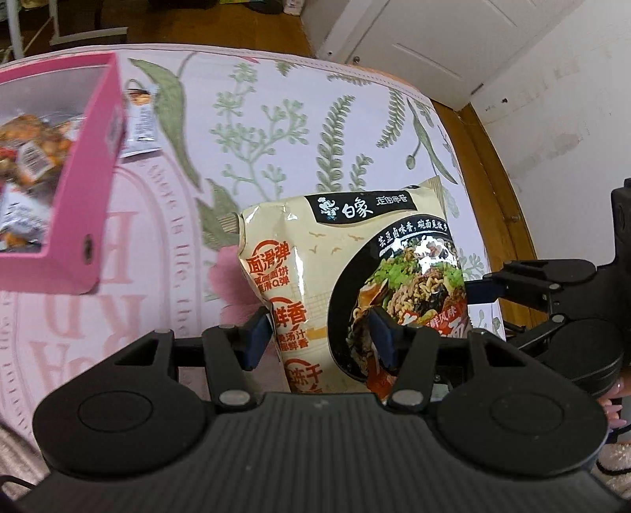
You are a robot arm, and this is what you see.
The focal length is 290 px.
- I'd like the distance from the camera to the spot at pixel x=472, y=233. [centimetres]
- About 44 cm.
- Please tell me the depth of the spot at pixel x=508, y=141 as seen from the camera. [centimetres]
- About 134 cm.
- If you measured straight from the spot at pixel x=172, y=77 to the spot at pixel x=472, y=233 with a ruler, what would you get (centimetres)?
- About 52 cm.
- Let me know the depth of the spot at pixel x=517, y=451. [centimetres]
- About 4 cm.
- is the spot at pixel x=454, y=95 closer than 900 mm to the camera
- No.
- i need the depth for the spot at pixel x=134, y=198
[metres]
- About 0.26 m.
